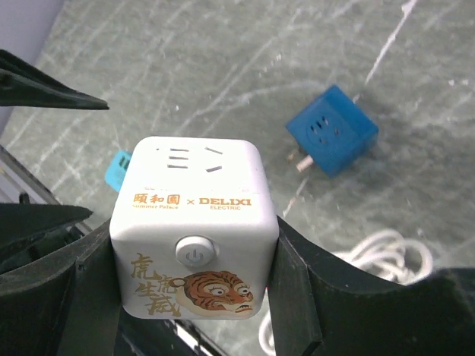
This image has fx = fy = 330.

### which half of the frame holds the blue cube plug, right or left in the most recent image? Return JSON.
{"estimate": "right"}

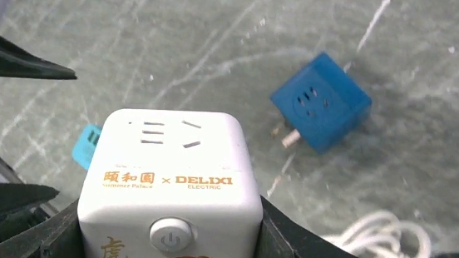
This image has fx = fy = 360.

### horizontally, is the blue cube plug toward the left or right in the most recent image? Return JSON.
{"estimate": "right"}

